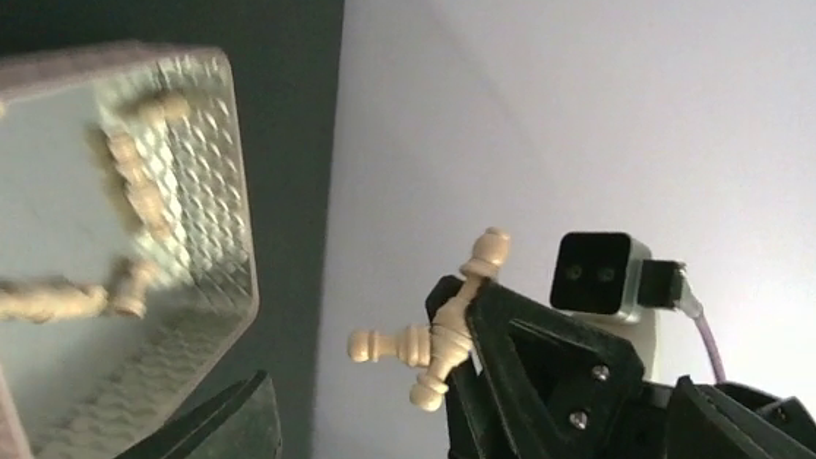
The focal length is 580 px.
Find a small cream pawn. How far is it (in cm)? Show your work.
Position in the image: (454, 344)
Edges: (424, 408), (493, 228)
Size in the image = sqrt((493 - 424)^2 + (408 - 228)^2) = 193 px
Real size: about 6.8 cm
Distance = focal length * real size / size in the image = 580 * 6.8 / 193 = 20.4 cm
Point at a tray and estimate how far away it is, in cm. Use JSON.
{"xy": [92, 383], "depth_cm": 29.8}
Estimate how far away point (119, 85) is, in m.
0.297
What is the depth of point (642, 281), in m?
0.276
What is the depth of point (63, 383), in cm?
27.8
